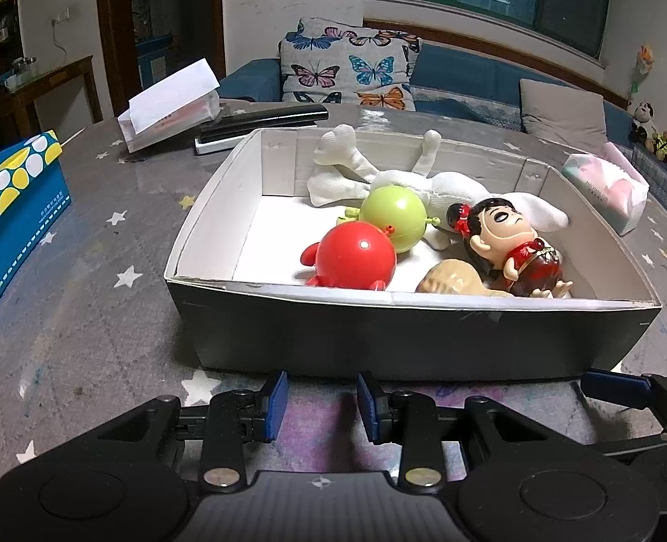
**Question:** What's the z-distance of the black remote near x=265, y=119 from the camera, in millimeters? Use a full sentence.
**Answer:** The distance between the lens and the black remote near x=265, y=119 is 402 millimeters.

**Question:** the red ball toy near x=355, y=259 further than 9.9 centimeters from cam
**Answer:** Yep

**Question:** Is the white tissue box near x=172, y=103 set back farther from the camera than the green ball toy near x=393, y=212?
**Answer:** Yep

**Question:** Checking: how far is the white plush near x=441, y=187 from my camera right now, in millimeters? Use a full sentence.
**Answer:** The white plush near x=441, y=187 appears at a camera distance of 270 millimeters.

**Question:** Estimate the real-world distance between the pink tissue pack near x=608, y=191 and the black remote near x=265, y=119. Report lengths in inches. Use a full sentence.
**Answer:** The distance of the pink tissue pack near x=608, y=191 from the black remote near x=265, y=119 is about 17.7 inches.

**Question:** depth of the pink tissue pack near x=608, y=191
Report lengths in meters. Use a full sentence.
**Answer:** The distance from the camera to the pink tissue pack near x=608, y=191 is 0.328 meters.

